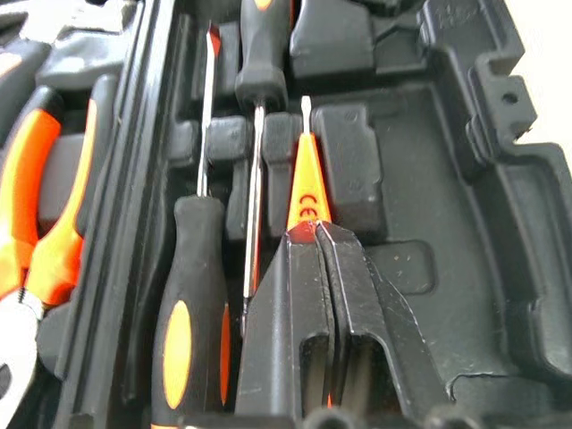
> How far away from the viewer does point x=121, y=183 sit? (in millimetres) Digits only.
134
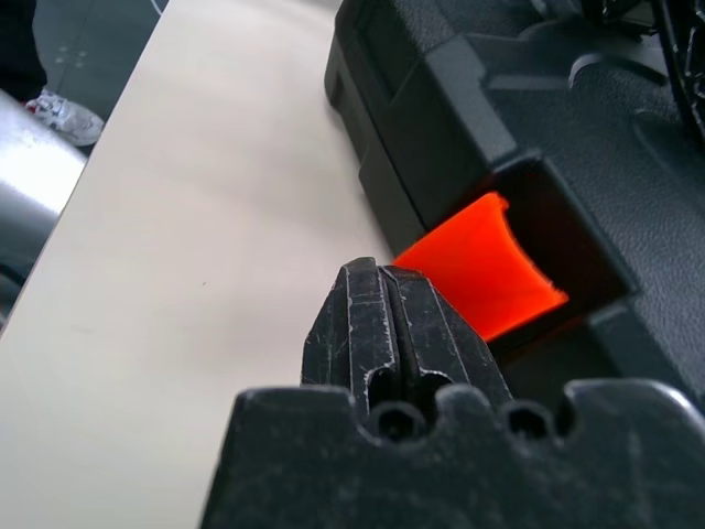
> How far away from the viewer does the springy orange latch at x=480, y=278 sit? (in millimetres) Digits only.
87
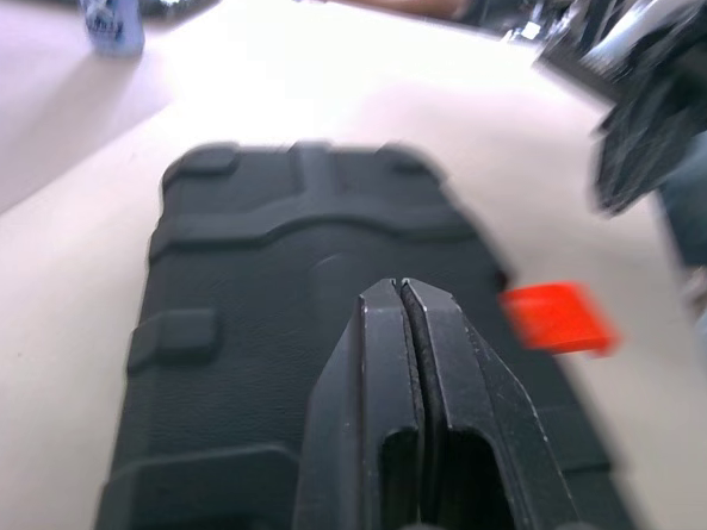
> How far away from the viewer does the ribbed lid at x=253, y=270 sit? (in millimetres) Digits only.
139
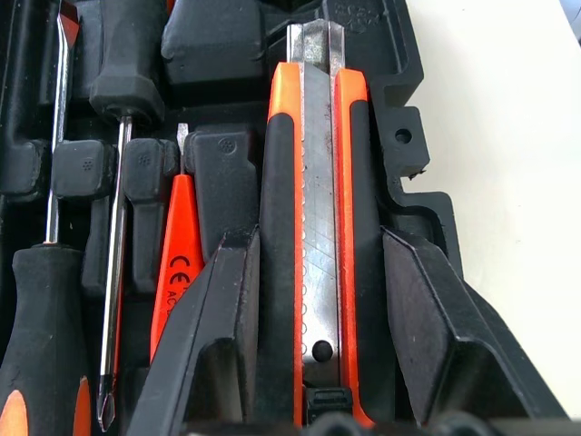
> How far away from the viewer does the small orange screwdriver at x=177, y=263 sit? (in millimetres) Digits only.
105
